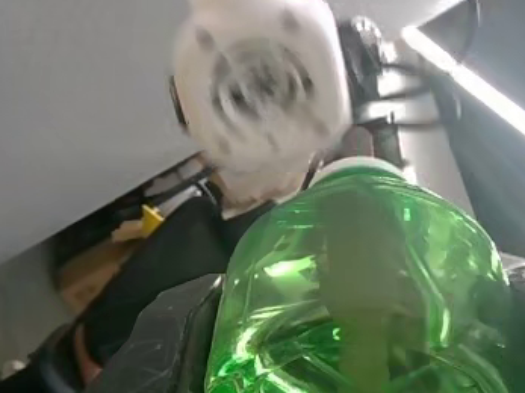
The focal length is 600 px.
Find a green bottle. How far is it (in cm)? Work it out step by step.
Position in the image: (366, 381)
Edge pixels: (209, 363), (508, 303)
Apparent span = sqrt((508 - 209)^2 + (363 - 303)^2) = 305 px
Actual span ≈ 4.1 cm
Depth = focal length * actual span / apparent span = 600 * 4.1 / 305 = 8.1 cm
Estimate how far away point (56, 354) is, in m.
0.863
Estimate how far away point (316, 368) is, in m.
0.077
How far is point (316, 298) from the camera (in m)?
0.075
